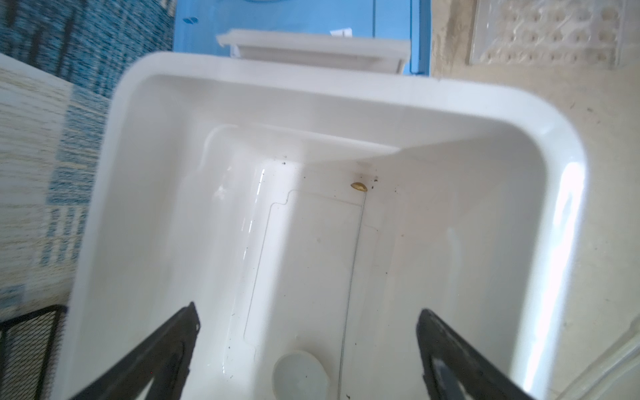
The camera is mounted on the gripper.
### The white bin at pixel (540, 145) gets reached by a sideways scan starting at the image centre if the scan goes which way, left or right?
A: right
B: left
A: right

### If this photo were rotated a quarter turn clockwise, which part would the white bin at pixel (540, 145) end up in, top or bottom?
A: top
B: bottom
B: bottom

### Relative to the thin metal rod at pixel (351, 276), is a rightward gripper move in the camera view a move toward or away from it?
A: toward
B: away from
A: toward

